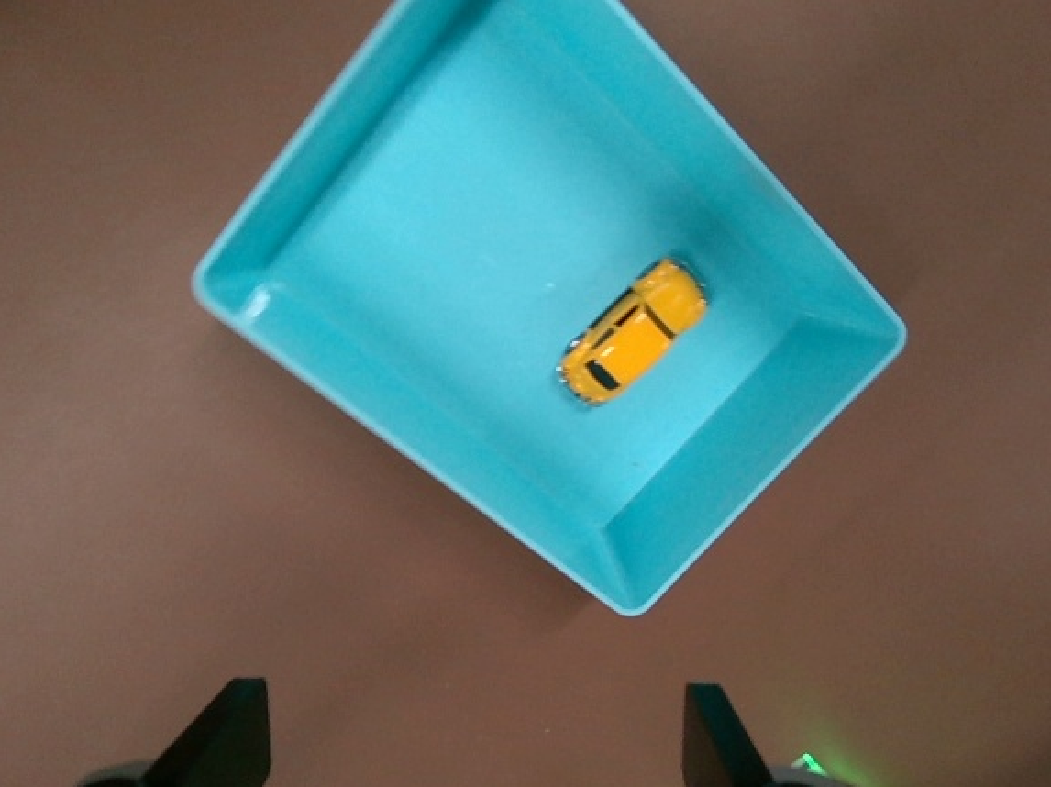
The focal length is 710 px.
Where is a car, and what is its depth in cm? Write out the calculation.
Pixel: (659, 309)
Edge pixels: (573, 392), (693, 275)
Size in pixels = √((693 - 573)² + (392 - 275)²) = 168 px
Actual size ≈ 10.9 cm
Distance from the camera = focal length × actual size / size in pixels = 710 × 10.9 / 168 = 46.1 cm
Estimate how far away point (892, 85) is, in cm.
46.6
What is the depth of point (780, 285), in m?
0.498
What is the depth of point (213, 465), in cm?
48.7
